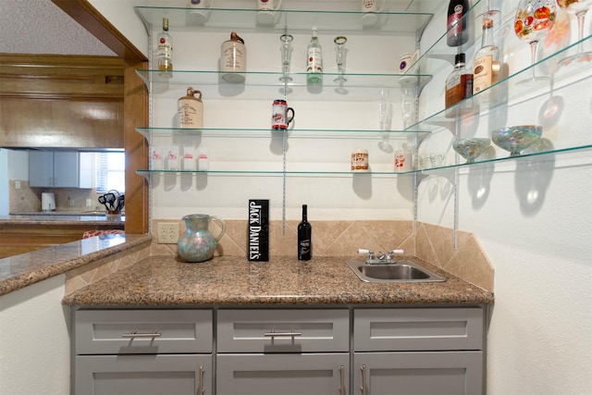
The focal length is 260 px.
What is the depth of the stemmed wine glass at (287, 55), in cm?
156.1
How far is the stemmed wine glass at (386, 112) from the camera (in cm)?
160.5
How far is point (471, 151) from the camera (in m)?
1.001
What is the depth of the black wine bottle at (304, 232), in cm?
150.5
